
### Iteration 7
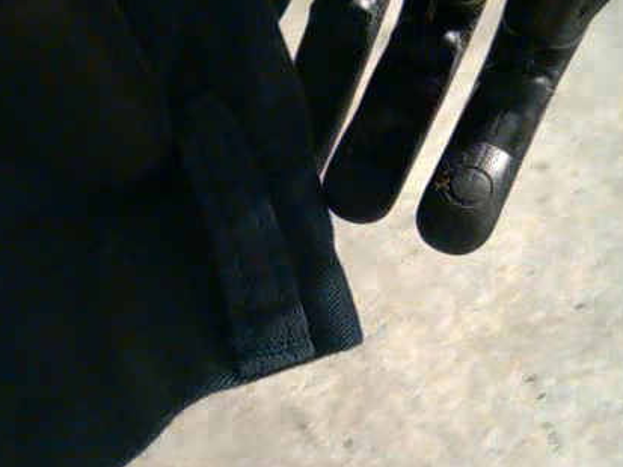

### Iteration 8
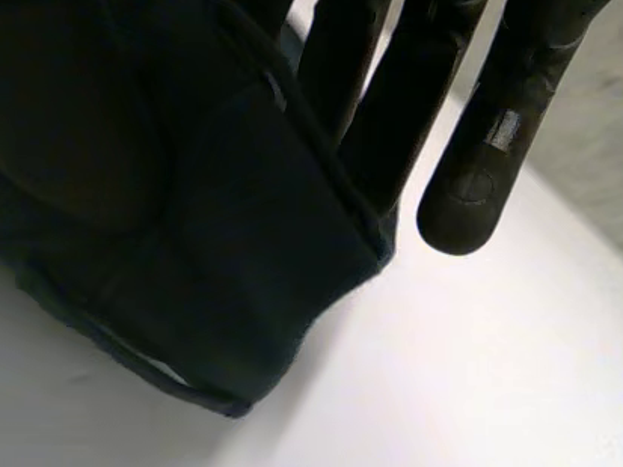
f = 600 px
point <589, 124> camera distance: 595 millimetres.
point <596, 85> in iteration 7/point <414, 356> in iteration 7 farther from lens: Point <596, 85> in iteration 7.
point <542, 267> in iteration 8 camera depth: 429 millimetres.
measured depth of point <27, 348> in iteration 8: 132 millimetres.
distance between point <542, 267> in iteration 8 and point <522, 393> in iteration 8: 170 millimetres.
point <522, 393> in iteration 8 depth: 280 millimetres.
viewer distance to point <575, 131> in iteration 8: 602 millimetres.
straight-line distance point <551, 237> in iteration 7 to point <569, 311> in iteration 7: 107 millimetres.
